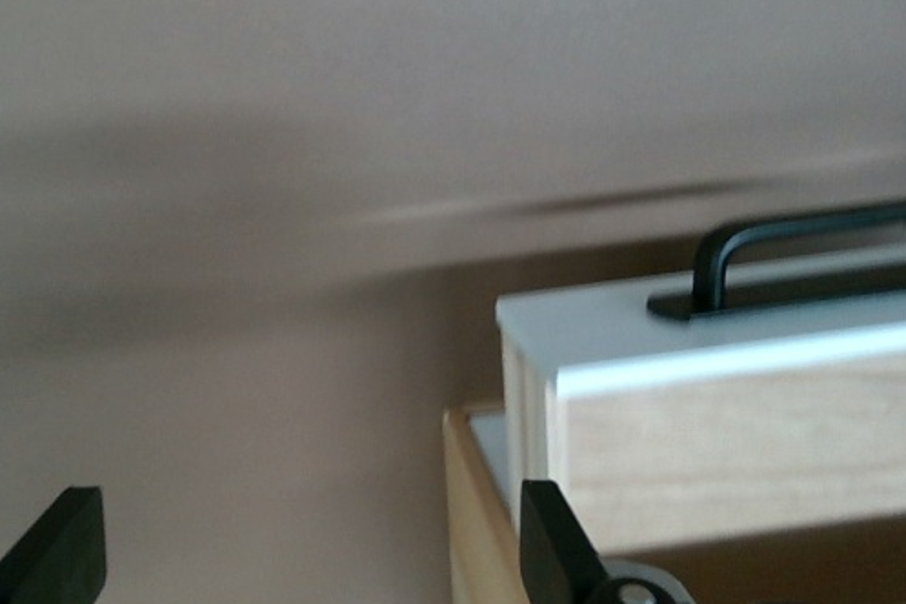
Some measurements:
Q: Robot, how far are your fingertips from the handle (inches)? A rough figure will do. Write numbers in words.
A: Eight inches.
